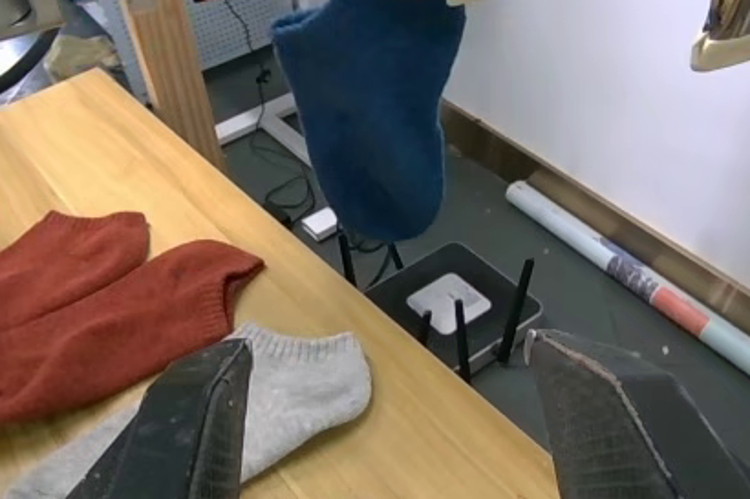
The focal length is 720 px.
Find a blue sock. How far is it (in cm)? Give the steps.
Position in the image: (359, 123)
Edge pixels: (302, 120), (448, 73)
Size in pixels = sqrt((448 - 302)^2 + (120 - 73)^2) = 153 px
Actual size ≈ 8.1 cm
Depth = focal length * actual size / size in pixels = 720 * 8.1 / 153 = 38.1 cm
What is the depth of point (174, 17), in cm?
57.6
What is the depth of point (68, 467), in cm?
34.1
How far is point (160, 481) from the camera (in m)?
0.067
